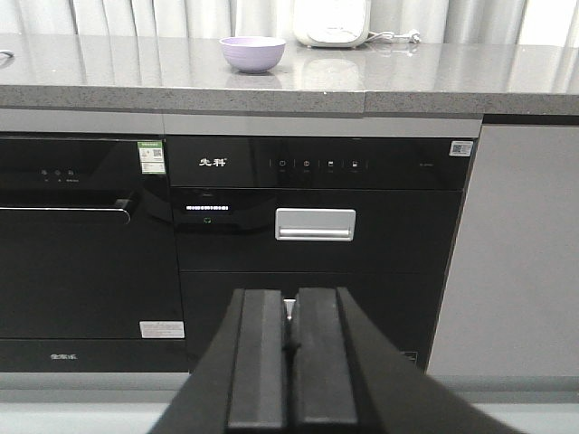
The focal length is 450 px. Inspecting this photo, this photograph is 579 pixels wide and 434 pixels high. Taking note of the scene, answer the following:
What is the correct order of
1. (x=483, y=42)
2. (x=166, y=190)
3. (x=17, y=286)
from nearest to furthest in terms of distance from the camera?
1. (x=166, y=190)
2. (x=17, y=286)
3. (x=483, y=42)

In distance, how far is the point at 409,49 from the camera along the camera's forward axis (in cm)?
121.9

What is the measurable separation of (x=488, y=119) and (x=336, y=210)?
12.90 inches

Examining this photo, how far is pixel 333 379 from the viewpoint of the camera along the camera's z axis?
0.261ft

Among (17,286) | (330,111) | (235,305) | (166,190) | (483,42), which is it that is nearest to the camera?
(235,305)

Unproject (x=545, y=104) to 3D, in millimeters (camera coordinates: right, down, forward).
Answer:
(459, -175, 808)

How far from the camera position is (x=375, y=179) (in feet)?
2.89

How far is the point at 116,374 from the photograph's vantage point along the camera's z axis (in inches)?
43.81

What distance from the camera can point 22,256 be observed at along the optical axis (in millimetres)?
934

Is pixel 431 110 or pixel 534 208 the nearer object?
pixel 431 110

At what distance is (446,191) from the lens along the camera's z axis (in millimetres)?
898

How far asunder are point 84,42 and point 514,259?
47.01 inches

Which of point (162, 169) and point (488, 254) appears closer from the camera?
point (162, 169)

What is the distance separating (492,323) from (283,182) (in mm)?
615

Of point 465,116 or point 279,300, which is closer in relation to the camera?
point 279,300

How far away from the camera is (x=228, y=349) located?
0.287 feet

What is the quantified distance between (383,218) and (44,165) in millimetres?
664

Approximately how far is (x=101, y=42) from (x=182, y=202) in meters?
0.63

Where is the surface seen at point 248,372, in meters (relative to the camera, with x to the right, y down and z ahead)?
(-0.007, 0.030, 0.080)

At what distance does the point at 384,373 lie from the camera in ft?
0.25

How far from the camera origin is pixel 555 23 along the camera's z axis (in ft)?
4.33

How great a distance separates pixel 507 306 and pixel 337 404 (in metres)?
1.10

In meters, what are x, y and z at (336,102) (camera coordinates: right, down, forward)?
(0.086, -0.178, 0.797)
